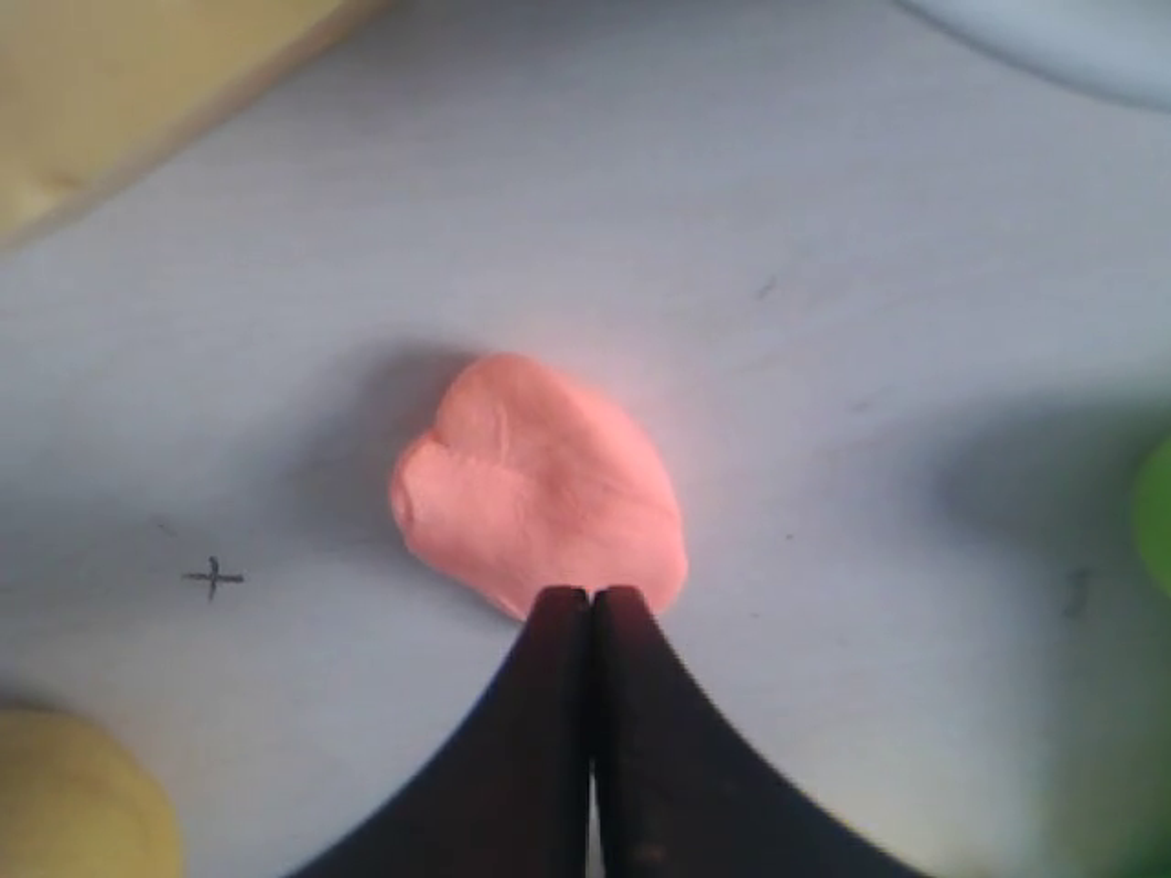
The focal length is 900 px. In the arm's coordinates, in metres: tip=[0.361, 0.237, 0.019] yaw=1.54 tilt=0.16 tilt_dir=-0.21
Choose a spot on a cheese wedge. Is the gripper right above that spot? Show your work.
Cheese wedge: pixel (112, 83)
Where the gripper would land: (595, 560)
Offset right in the picture ≈ -0.054 m
Offset up in the picture ≈ 0.069 m
Picture right, in the arm's axes = (cos(yaw), sin(yaw)) = (cos(1.54), sin(1.54)) = (0.031, 1.000)
Picture up, in the arm's axes = (-sin(yaw), cos(yaw)) = (-1.000, 0.031)
Move = offset right × picture right + offset up × picture up = -0.054 × (0.031, 1.000) + 0.069 × (-1.000, 0.031) = (-0.071, -0.052) m
Target = tip + move = (0.361, 0.237) + (-0.071, -0.052) = (0.290, 0.185) m
Distance to move = √((-0.071)² + (-0.052)²) = 0.088 m
Lined up (within 0.02 m)? 0.088 ≥ 0.02, so no
